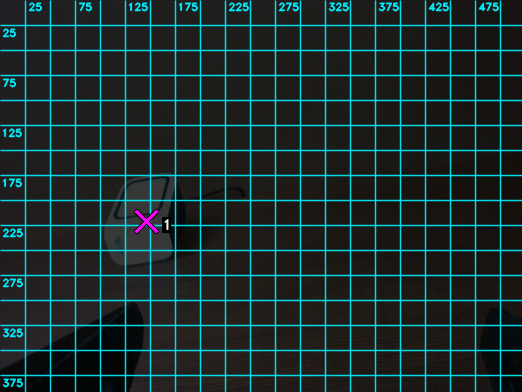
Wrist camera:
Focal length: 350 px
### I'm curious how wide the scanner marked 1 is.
10.7cm

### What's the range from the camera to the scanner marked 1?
46.9cm

